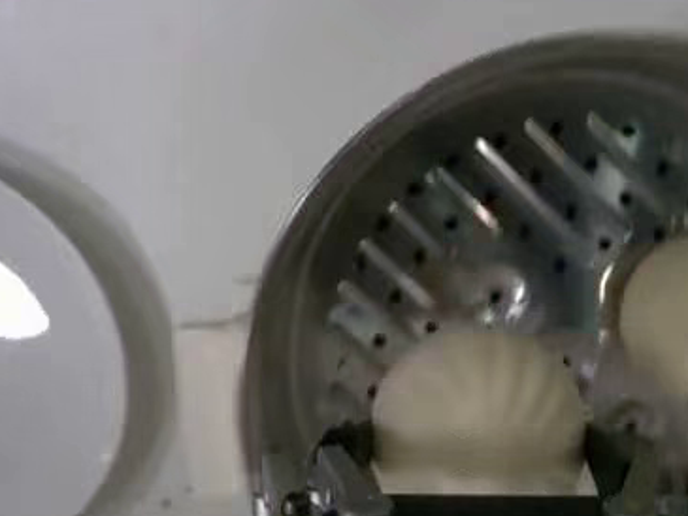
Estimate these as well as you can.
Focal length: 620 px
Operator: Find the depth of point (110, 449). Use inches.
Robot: 19.1 inches.
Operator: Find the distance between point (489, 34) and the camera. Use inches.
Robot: 16.0 inches.
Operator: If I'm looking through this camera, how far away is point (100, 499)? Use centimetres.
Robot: 49.8 centimetres.
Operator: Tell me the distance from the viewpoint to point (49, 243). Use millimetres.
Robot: 469 millimetres.
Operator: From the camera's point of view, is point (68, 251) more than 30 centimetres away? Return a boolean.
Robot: True
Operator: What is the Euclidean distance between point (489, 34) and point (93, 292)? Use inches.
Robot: 12.9 inches.
